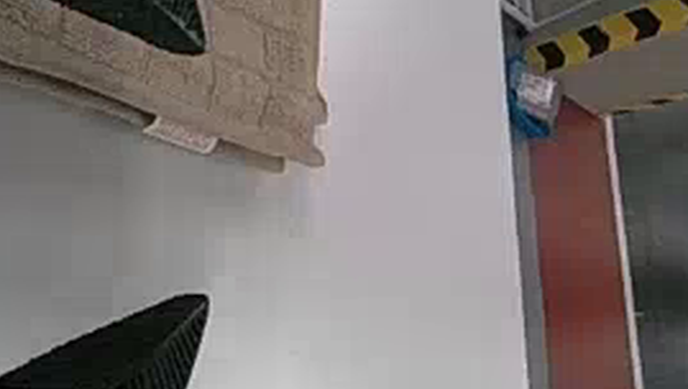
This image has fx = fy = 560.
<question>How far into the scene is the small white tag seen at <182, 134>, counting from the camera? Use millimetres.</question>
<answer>241</answer>
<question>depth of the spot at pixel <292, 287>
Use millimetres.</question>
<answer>273</answer>
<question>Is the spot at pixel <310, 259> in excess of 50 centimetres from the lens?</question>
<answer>No.</answer>
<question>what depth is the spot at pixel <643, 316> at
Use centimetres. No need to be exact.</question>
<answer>275</answer>
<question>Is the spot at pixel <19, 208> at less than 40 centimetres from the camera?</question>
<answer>Yes.</answer>
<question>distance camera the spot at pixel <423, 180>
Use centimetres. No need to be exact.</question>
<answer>35</answer>
